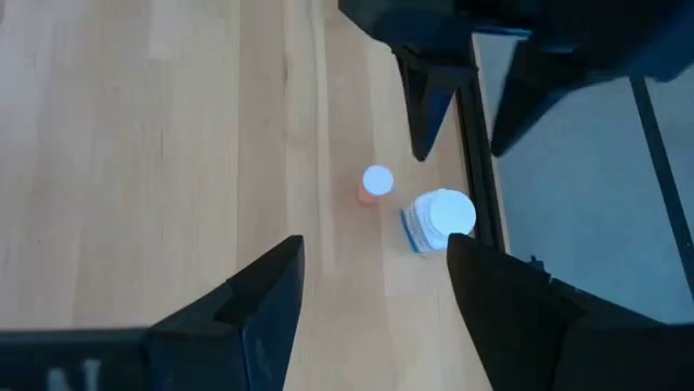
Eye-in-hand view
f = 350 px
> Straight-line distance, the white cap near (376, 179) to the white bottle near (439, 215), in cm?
Roughly 6.1 cm.
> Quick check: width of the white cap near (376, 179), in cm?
Roughly 2.6 cm.
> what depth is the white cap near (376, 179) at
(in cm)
Roughly 30.5 cm.
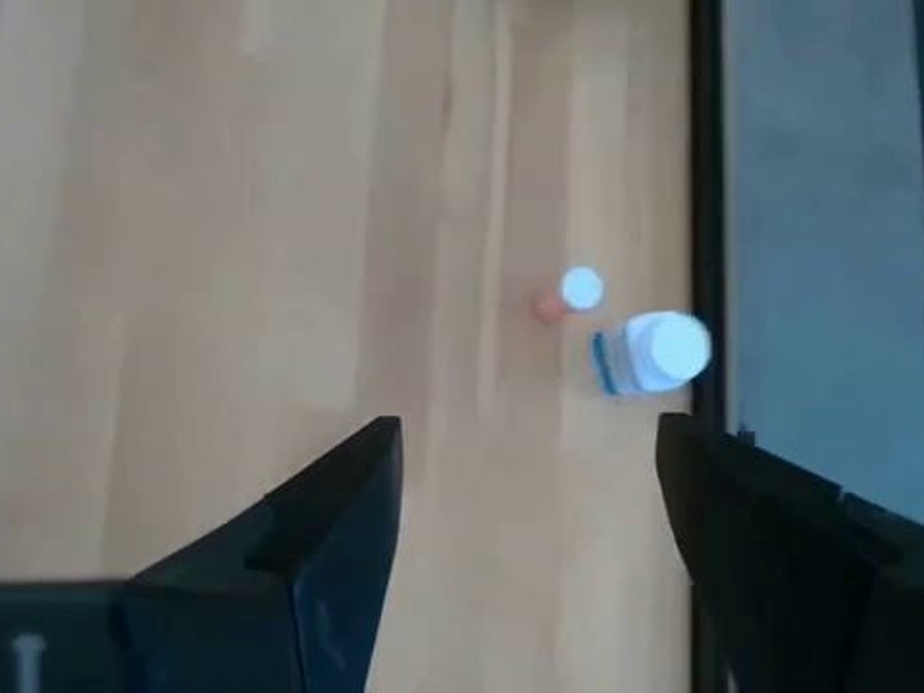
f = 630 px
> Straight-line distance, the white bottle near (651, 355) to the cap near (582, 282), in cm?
Roughly 6.1 cm.
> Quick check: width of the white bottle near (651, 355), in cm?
Roughly 4.8 cm.
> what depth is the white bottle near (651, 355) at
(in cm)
Roughly 36.8 cm.
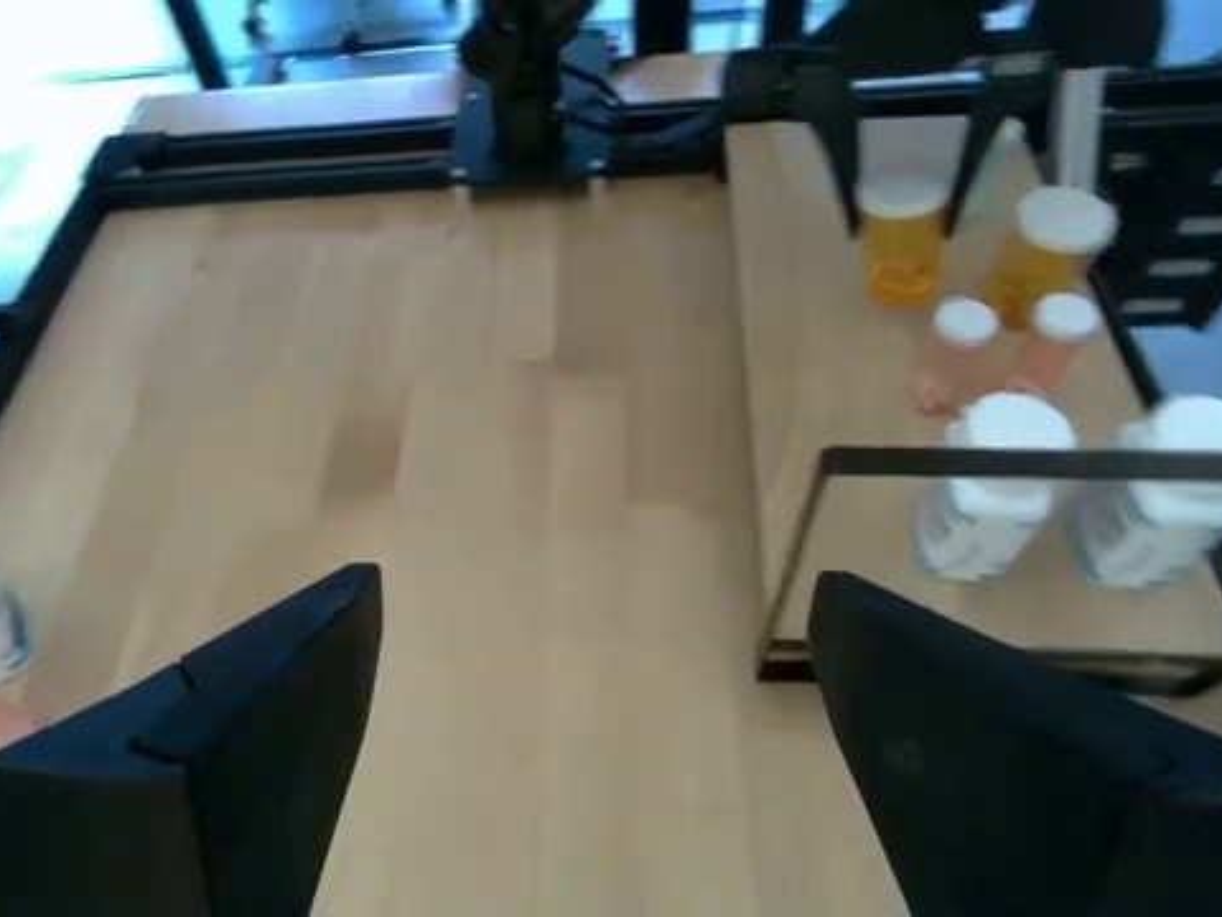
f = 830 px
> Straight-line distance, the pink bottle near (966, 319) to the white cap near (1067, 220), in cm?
Roughly 9.4 cm.
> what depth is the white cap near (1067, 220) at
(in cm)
Roughly 41.8 cm.
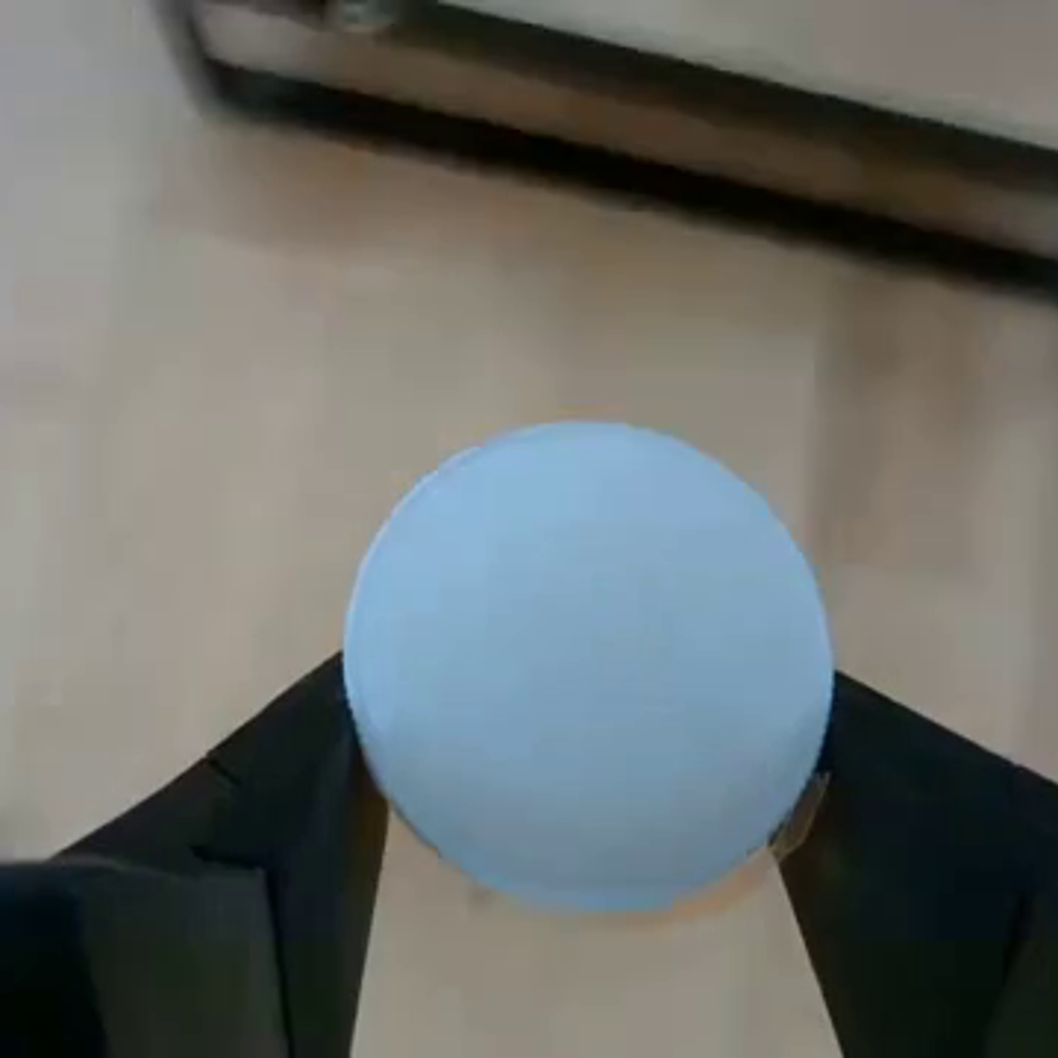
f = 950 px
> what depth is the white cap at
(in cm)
Roughly 8.8 cm.
